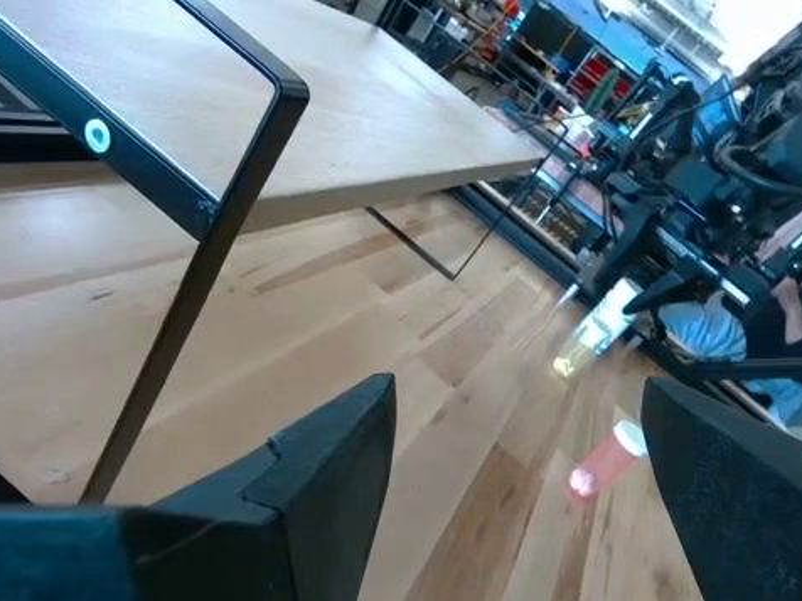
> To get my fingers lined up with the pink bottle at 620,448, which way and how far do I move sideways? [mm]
Close to 84 mm to the right.
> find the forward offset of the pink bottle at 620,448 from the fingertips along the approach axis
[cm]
21.8 cm from the fingertips.
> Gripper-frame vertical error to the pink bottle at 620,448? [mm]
Move the gripper 160 mm down.
